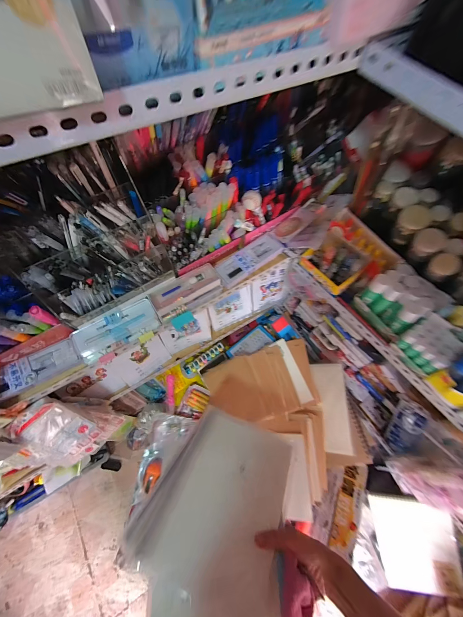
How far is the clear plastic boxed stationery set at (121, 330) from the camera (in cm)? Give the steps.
Edges: (76, 350), (155, 309)
Actual size ≈ 20.0 cm
Apparent size = √((155 − 76)² + (350 − 309)²) = 89 px
Focal length ≈ 240 px
Distance from the camera = focal length × actual size / apparent size = 240 × 20.0 / 89 = 53.9 cm
